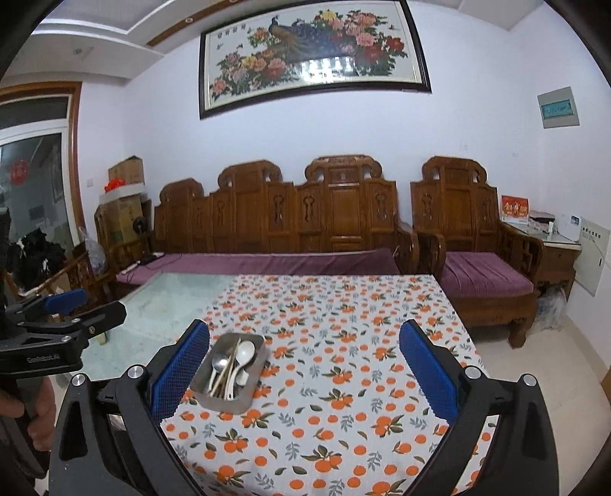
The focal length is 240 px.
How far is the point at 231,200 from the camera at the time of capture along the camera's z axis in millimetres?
1726

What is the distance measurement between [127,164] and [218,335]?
7.042 ft

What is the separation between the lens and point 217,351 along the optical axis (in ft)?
1.718

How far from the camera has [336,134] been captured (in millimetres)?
1456

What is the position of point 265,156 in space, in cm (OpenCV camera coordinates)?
(-28.0, -74.7, 161.5)

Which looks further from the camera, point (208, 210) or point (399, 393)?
point (208, 210)

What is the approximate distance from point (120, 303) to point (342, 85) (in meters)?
1.758

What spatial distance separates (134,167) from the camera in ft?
5.864

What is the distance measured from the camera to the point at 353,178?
150.0 centimetres

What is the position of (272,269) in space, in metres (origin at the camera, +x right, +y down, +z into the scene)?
(-0.184, 0.071, 1.371)

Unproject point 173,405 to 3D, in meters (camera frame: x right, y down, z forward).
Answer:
(-0.052, 0.060, 0.070)

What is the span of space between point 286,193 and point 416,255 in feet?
3.357

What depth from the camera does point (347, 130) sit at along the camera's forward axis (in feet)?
4.691

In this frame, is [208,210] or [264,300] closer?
[264,300]

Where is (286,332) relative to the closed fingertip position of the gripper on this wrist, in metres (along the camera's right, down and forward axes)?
(-0.049, 0.175, 0.510)

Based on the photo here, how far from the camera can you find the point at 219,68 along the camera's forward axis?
1.407 meters

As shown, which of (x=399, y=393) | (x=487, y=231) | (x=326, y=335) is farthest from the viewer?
(x=487, y=231)

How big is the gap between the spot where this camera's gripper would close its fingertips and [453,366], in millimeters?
82

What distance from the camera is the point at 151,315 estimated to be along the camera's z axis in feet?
2.440

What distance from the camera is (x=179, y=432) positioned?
0.319m

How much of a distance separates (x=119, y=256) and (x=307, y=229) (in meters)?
1.612

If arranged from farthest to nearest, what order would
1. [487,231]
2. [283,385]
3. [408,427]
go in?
1. [487,231]
2. [283,385]
3. [408,427]

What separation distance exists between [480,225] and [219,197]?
6.489 feet

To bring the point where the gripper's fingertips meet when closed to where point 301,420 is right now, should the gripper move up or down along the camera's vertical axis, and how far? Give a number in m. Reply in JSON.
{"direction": "down", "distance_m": 0.271}

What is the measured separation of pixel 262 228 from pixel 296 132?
2.449 ft

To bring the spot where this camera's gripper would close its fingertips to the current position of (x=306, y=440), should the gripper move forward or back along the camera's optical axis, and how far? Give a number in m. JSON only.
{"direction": "forward", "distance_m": 0.194}
